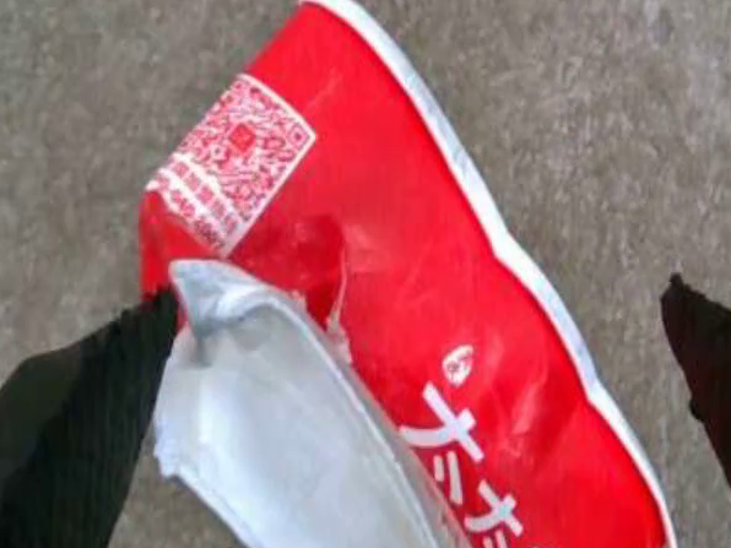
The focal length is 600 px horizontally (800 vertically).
How far is the red-white wrapper at [448, 361] to point [691, 354]? Reply in plain English.
58 millimetres

Which is the closer of the two, point [531, 213] or the red-white wrapper at [448, 361]? Reply in plain English.
Pretty sure it's the red-white wrapper at [448, 361].

Guess how far point [4, 423] is from the lens. Reply in plain English.
Looks like 81 millimetres.

